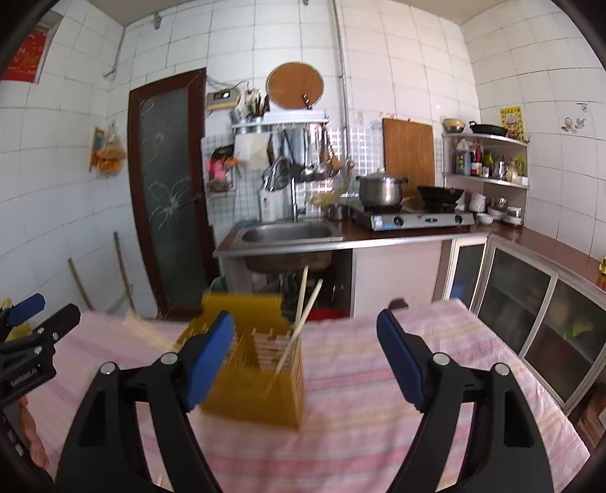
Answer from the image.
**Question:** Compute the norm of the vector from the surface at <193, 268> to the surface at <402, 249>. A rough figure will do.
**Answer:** That's roughly 1.4 m.

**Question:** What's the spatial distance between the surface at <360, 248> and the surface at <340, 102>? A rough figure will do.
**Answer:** Around 1.0 m.

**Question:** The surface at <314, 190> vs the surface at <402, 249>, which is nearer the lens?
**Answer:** The surface at <402, 249> is the nearer one.

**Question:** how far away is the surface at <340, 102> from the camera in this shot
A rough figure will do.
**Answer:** Depth: 1.3 m.

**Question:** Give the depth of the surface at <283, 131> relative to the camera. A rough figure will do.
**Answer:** I'd estimate 1.3 m.

